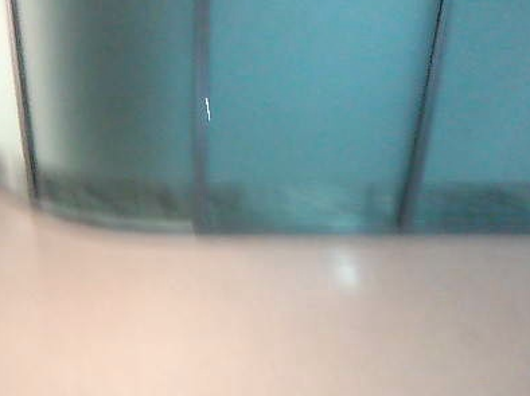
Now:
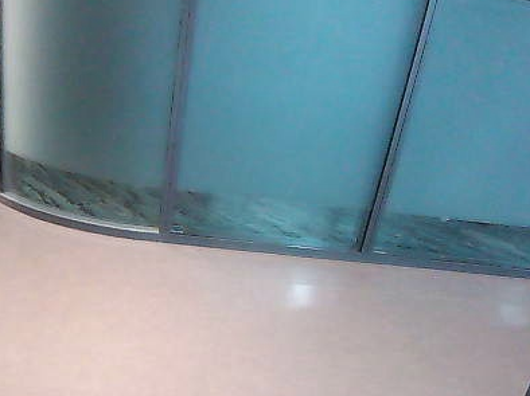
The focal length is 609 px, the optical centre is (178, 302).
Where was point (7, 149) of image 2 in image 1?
[38, 159]
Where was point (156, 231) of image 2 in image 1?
[190, 225]
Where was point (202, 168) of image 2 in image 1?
[230, 158]
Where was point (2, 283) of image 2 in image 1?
[46, 296]
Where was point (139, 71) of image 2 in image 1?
[159, 69]
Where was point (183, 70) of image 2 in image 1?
[203, 63]
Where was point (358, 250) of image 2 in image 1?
[397, 225]
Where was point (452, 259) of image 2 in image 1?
[497, 223]
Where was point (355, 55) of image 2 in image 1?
[378, 27]
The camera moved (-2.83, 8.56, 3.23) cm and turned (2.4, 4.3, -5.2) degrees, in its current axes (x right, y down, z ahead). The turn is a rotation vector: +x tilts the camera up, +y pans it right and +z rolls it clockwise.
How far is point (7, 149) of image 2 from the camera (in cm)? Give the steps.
Match in image 1: (38, 159)
Lens distortion: small
Corrected for the turn = (38, 159) rotated by (-2.4, -4.3, 5.2) degrees = (3, 169)
Parallax in y = 169 − 149 = 20 px
Pixels from centre = 169 − 302 = -133 px
Depth = (focal length × move down − pixels from centre × move ahead) ÷ parallax = (609 × 8.56 − (-133) × 3.23) ÷ 20 = (5213.04 − (-429.59)) ÷ 20 = 5642.63 ÷ 20 = 282.1 cm
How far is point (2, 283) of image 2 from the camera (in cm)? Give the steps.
Match in image 1: (46, 296)
Lens distortion: small
Corrected for the turn = (46, 296) rotated by (-2.4, -4.3, 5.2) degrees = (-3, 307)
Parallax in y = 307 − 283 = 24 px
Pixels from centre = 307 − 302 = 5 px
Depth = (focal length × move down − pixels from centre × move ahead) ÷ parallax = (609 × 8.56 − 5 × 3.23) ÷ 24 = (5213.04 − 16.15) ÷ 24 = 5196.89 ÷ 24 = 216.5 cm
